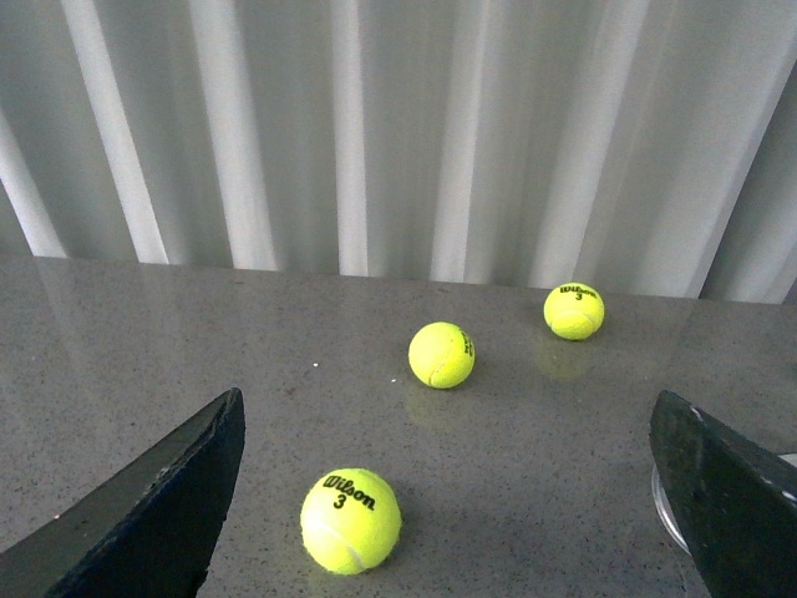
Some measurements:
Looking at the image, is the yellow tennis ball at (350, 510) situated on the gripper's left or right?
Left
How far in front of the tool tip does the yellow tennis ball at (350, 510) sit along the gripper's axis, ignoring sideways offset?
Roughly 13.8cm
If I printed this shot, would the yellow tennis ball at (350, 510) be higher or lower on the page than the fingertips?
Lower
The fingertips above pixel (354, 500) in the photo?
Yes
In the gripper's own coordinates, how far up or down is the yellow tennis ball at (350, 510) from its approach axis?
Down by 20.9cm
